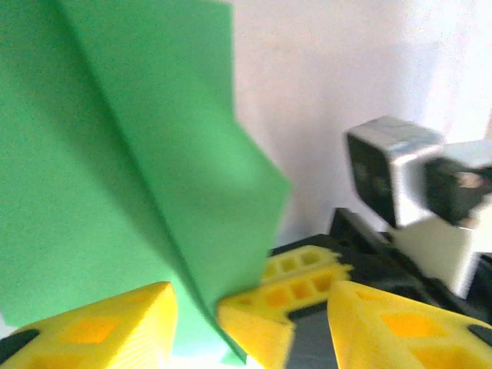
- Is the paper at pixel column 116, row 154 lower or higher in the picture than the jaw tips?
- Higher
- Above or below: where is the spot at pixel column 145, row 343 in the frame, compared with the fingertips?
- Below
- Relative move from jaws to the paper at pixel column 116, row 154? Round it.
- Left: 0.05 m, up: 0.03 m, forward: 0.03 m
